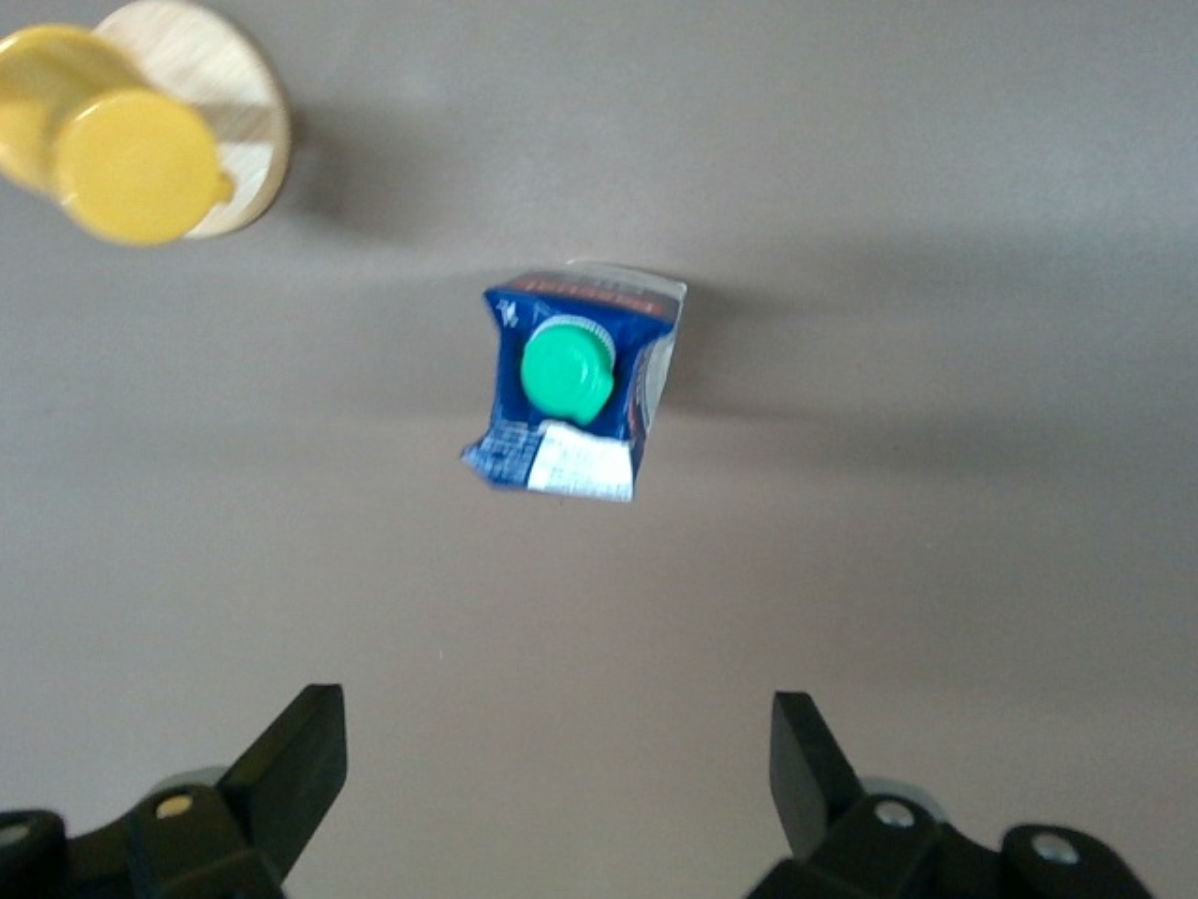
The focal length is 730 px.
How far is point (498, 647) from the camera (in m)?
0.527
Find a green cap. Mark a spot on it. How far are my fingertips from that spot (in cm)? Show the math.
Where the fingertips would meet: pixel (559, 732), depth ≈ 16.4 cm
Green cap: pixel (568, 364), depth ≈ 25.1 cm
Ahead = object depth − fingertip depth = 25.1 − 16.4 = 8.7 cm
Right of the fingertips ≈ -0.2 cm
Down from the fingertips ≈ -9.4 cm
Straight-line distance = √(ahead² + right² + down²) = √(8.7² + (-0.2)² + (-9.4)²) = 12.8 cm
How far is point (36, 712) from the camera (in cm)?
59.7
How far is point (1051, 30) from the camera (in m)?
0.375
